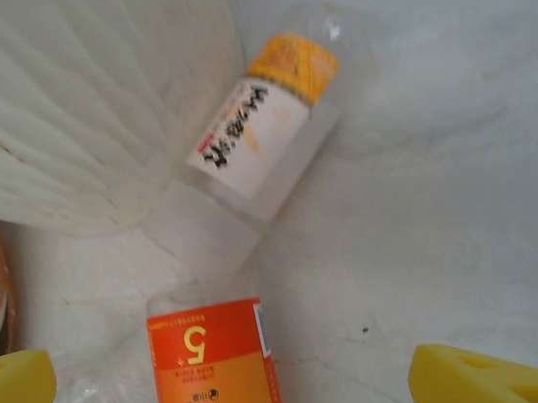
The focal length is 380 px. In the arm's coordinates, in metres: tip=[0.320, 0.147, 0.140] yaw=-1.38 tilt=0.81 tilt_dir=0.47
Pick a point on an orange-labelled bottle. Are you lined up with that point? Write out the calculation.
Orange-labelled bottle: at (214, 378)
Where the gripper would land if it went straight down: (294, 354)
Gap right in the picture: about -0.027 m
Gap up in the picture: about -0.008 m
Picture right, in the arm's axes = (cos(yaw), sin(yaw)) = (cos(-1.38), sin(-1.38)) = (0.190, -0.982)
Picture up, in the arm's axes = (-sin(yaw), cos(yaw)) = (0.982, 0.190)
Move = gap right * picture right + gap up * picture up = -0.027 * (0.190, -0.982) + (-0.008) * (0.982, 0.190) = (-0.013, 0.025) m
Target = tip + move = (0.320, 0.147) + (-0.013, 0.025) = (0.307, 0.172) m
Distance to move = sqrt((-0.013)^2 + 0.025^2) = 0.028 m
Lined up (within 0.02 m)? 0.028 >= 0.02, so no
